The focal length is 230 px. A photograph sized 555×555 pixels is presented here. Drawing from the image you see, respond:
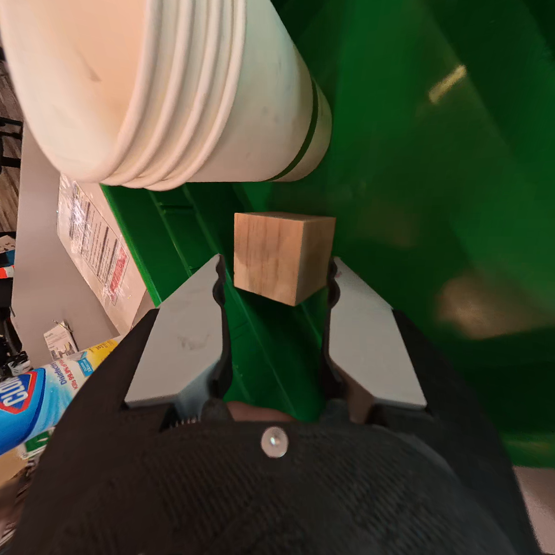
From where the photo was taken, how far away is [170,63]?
56 mm

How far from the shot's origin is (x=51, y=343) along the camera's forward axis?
72.1 cm

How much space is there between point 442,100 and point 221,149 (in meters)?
0.124

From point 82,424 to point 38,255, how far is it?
2.545ft

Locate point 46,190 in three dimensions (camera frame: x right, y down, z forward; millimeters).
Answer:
(-450, -170, 460)

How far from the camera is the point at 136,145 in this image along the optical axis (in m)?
0.067

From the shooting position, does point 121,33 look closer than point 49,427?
Yes

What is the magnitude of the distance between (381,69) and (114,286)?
442mm

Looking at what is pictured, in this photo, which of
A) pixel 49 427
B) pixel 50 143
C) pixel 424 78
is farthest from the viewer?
pixel 49 427

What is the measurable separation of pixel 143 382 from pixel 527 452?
15.2 cm

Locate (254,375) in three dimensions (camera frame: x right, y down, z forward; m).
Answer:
(-0.015, 0.065, 0.156)

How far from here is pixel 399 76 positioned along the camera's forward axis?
13.1 cm

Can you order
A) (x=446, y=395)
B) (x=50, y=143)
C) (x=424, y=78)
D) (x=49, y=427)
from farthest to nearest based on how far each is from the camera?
(x=49, y=427)
(x=424, y=78)
(x=50, y=143)
(x=446, y=395)

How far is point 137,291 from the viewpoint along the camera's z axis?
35.6cm

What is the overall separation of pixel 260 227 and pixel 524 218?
13.6 cm

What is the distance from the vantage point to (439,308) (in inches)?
5.70

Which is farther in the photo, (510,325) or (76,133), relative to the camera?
(510,325)

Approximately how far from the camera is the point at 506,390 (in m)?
0.120

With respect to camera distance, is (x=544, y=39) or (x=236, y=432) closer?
(x=236, y=432)

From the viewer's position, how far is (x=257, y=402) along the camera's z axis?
0.150 metres

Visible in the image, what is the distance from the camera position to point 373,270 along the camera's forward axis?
0.161 meters

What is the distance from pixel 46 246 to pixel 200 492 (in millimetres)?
726

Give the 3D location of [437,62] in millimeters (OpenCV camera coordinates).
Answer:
(83, -111, 122)
